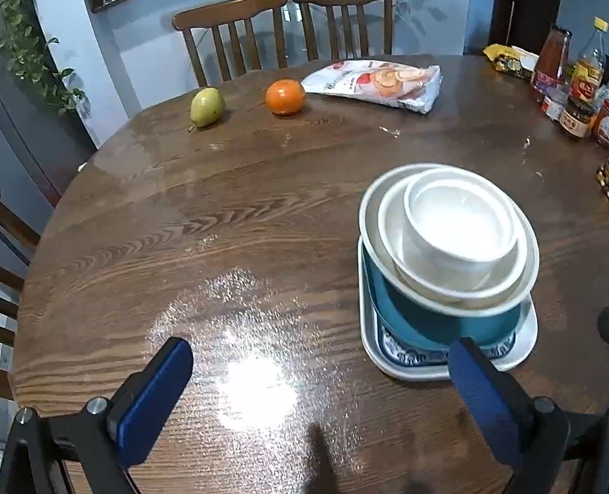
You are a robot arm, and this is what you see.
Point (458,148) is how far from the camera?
14.1 inches
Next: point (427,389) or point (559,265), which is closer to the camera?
point (427,389)
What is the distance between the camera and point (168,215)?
13.4 inches
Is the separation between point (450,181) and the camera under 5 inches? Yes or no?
no
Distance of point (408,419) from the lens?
7.3 inches
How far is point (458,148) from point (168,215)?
14.9 inches
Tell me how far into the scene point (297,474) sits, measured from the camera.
6.8 inches
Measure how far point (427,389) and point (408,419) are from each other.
1.1 inches
